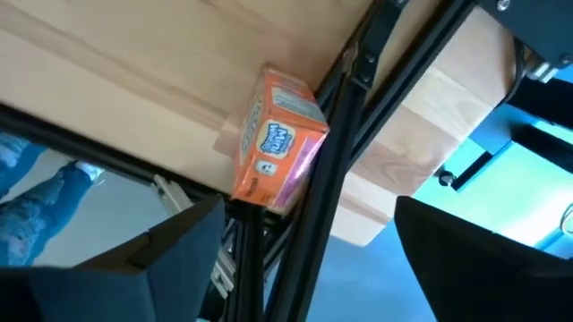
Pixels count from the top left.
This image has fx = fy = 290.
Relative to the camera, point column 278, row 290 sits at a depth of 18.1 cm.
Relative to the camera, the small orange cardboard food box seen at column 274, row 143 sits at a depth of 17.7 cm.
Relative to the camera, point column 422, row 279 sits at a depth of 8.9 cm.
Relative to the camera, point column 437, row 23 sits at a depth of 24.6 cm.
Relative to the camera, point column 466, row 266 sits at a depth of 7.0 cm.
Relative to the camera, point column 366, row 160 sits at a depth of 33.6 cm.
